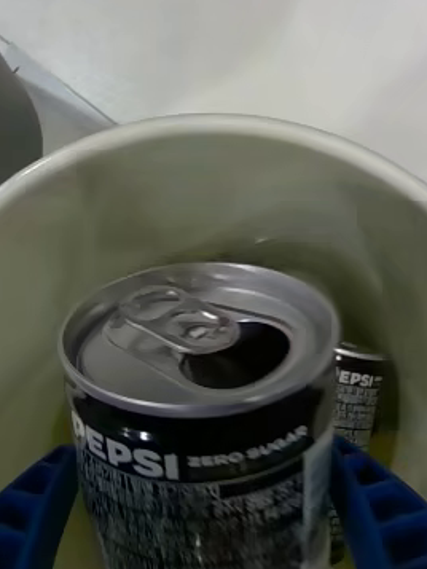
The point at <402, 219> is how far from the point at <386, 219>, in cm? ~0.8 centimeters
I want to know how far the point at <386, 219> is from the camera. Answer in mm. ~201 millimeters
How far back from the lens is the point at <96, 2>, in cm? ~44.3 centimeters
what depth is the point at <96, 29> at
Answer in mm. ~441 millimeters
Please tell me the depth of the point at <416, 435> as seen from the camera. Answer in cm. ~29.3 centimeters
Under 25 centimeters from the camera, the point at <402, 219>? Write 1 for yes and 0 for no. 1
